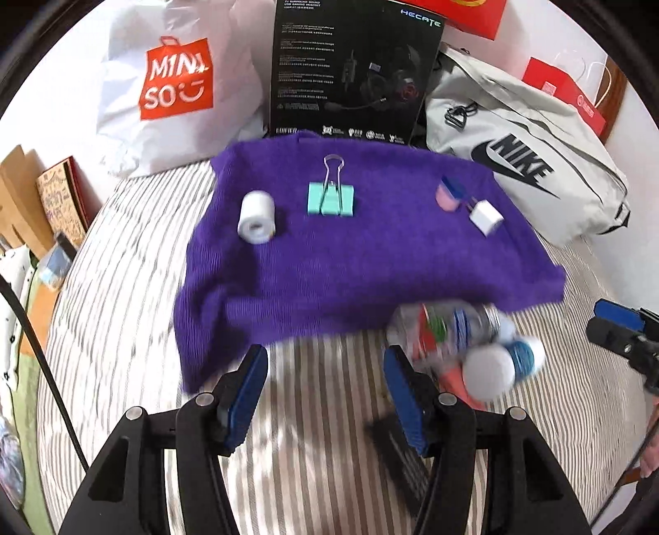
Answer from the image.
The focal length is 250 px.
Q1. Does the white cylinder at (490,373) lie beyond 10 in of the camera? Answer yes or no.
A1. No.

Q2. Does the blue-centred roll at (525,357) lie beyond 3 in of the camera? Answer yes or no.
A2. Yes.

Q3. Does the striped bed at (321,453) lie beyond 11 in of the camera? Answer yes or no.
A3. No.

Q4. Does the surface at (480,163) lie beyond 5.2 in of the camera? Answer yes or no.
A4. Yes.

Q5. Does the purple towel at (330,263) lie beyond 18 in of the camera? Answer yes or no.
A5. No.

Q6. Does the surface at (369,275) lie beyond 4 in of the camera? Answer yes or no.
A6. Yes.

